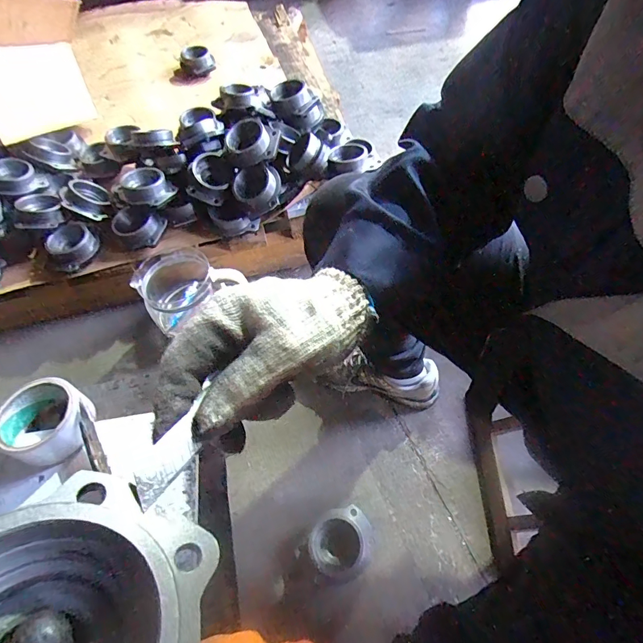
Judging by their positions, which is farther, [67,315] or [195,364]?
[67,315]

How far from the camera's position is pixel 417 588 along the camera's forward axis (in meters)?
0.589

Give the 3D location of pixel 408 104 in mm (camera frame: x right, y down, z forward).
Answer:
(308, -768, 1397)

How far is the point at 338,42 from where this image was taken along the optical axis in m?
1.723

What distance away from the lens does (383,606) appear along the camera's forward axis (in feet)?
1.879

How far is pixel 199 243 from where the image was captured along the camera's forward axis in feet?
2.833

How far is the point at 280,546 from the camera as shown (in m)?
0.614

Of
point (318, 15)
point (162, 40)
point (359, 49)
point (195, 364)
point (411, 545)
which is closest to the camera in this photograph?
point (195, 364)

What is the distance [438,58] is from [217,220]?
1.311 meters

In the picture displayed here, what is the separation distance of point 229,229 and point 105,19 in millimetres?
1182

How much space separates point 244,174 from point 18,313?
562 millimetres

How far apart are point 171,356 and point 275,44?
5.300 feet

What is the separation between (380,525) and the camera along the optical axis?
0.634m

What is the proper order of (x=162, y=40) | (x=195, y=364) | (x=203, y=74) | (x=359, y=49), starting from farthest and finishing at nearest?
(x=359, y=49) > (x=162, y=40) > (x=203, y=74) > (x=195, y=364)

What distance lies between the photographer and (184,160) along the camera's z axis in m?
0.876

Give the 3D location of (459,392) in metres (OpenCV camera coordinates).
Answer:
(0.266, 0.137, 0.744)

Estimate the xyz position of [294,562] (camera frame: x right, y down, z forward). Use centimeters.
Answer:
(-4.2, 37.6, 60.2)

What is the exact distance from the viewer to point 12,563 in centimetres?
13.8

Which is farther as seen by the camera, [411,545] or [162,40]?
[162,40]

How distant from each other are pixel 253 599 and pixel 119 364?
20.60 inches

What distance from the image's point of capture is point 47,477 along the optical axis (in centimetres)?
44.2

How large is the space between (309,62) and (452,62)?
619mm

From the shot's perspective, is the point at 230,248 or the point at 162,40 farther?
the point at 162,40
